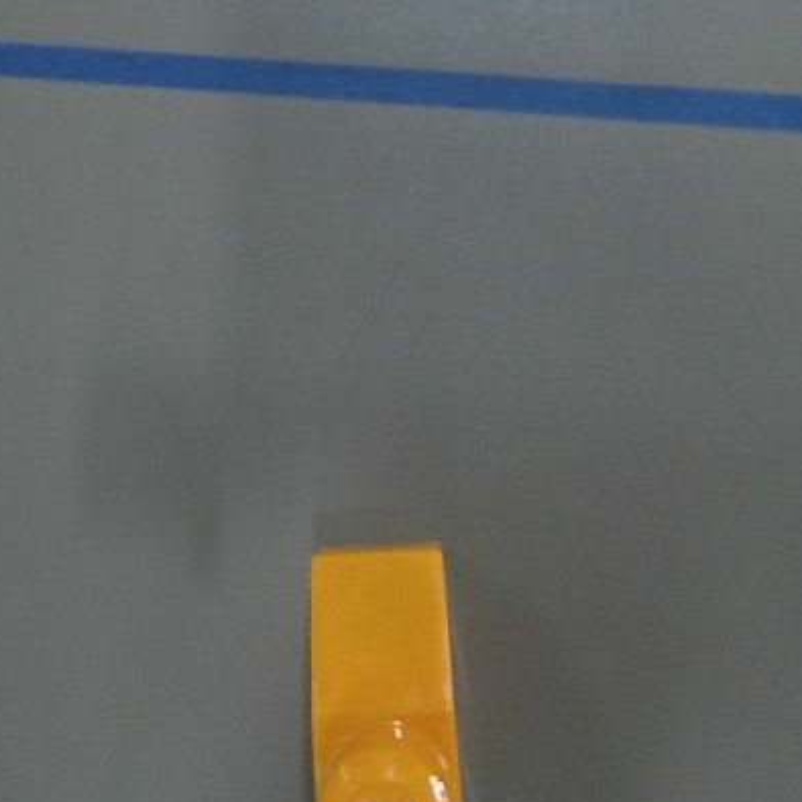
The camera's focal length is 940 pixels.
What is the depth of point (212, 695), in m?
0.240
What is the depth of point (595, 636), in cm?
23.5
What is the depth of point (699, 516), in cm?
23.7
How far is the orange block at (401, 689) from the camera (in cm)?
20.1
